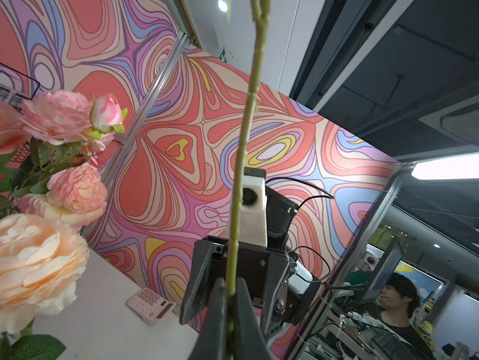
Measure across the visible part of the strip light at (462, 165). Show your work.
Actual size: about 5.7 cm
Edge pixels: (462, 155), (462, 178)
Size in the image = 178 - 155 = 23 px
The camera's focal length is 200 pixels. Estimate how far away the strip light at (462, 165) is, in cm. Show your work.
Distance from the camera = focal length * actual size / size in the image = 200 * 5.7 / 23 = 49.6 cm
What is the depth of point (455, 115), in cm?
189.8
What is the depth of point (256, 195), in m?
0.209
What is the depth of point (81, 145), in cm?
20.4
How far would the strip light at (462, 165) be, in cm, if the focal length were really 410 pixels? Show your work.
Distance from the camera = focal length * actual size / size in the image = 410 * 5.7 / 23 = 101.6 cm
